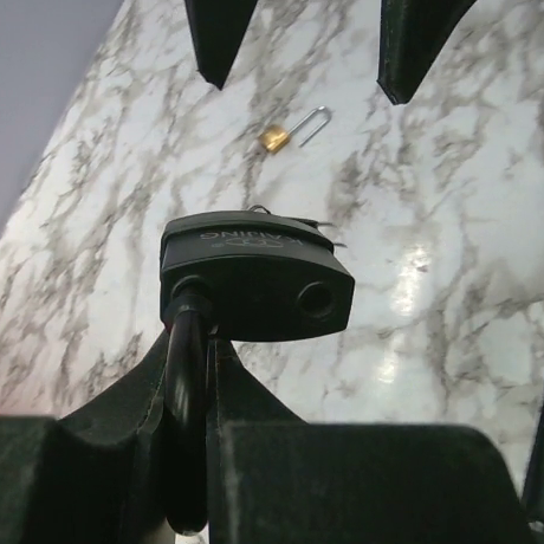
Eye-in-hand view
open gripper how much for the black padlock at (276, 285), in cm? Roughly is fine.
5
How far from the black padlock at (276, 285) is the small brass padlock at (276, 135), in cm? Roughly is fine.
45
Give the depth of the small brass padlock at (276, 135) relative to the camera. Answer in cm. Roughly is fine.
54
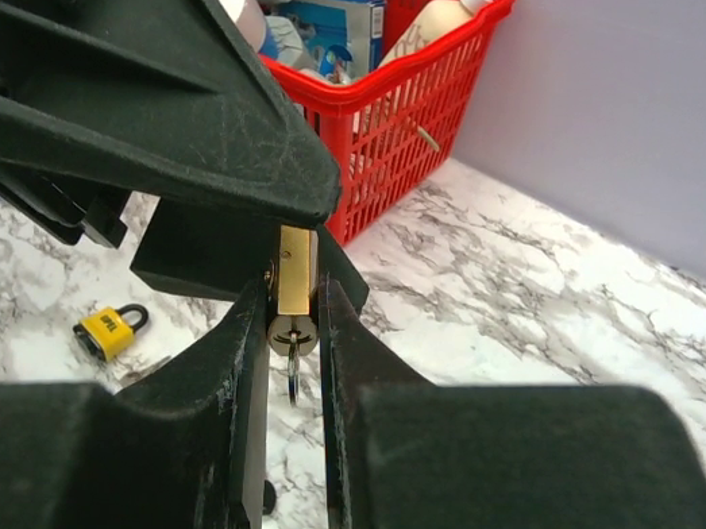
open gripper how much for the brass padlock at (103, 333), in cm? Roughly is fine.
5
Give the depth of the brass padlock at (103, 333) relative to the camera. Answer in cm. Roughly is fine.
51
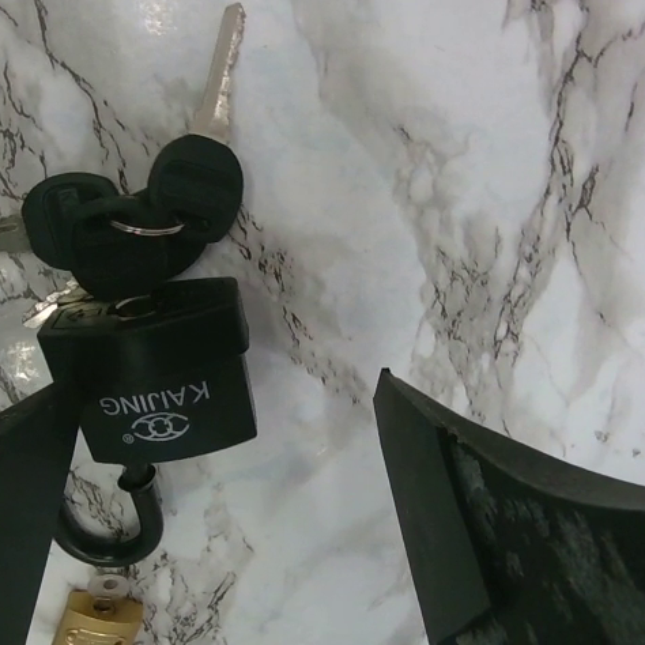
Give the depth of the black padlock at (154, 362) relative to the camera. Answer in cm. Roughly is fine.
15
